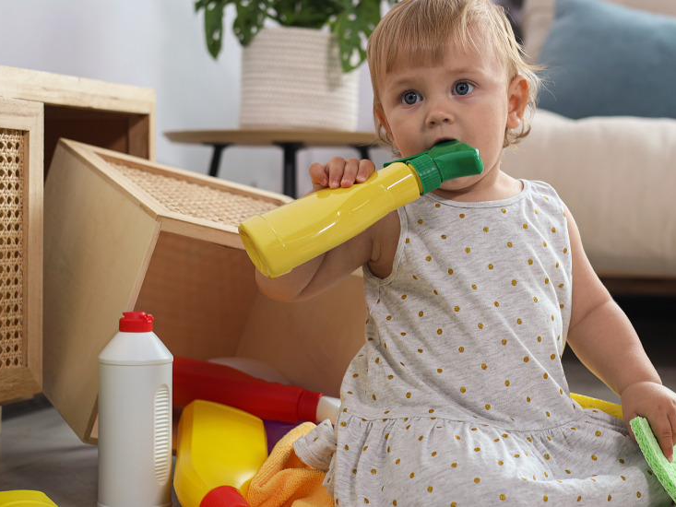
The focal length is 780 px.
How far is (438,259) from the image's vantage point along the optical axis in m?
0.66

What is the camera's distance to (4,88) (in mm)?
807

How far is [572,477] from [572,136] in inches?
30.2

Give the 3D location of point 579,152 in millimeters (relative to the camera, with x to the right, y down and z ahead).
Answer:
(395, -165, 1253)

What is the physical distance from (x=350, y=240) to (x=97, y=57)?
887mm

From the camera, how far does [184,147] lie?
1.77 m

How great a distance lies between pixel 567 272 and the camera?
2.33 ft

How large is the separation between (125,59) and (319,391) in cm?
80

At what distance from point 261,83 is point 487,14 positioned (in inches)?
35.8

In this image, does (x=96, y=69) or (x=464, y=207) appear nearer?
(x=464, y=207)

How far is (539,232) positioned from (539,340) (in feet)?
0.33

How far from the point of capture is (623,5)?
5.95ft

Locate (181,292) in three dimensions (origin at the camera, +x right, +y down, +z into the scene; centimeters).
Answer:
(-23, 6, 115)

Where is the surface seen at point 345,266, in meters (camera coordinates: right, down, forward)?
(0.01, 0.01, 0.67)

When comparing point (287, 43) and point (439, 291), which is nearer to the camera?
point (439, 291)

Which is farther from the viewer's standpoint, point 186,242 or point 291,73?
point 291,73

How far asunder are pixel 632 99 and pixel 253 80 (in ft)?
2.54

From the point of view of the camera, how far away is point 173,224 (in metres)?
0.76

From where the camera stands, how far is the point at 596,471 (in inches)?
24.9

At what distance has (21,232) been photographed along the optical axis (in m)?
0.83

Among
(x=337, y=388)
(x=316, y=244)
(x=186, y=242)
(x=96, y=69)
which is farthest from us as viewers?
(x=96, y=69)

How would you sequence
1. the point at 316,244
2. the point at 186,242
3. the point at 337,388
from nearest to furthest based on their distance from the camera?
the point at 316,244 → the point at 337,388 → the point at 186,242

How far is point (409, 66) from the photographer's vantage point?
64 centimetres
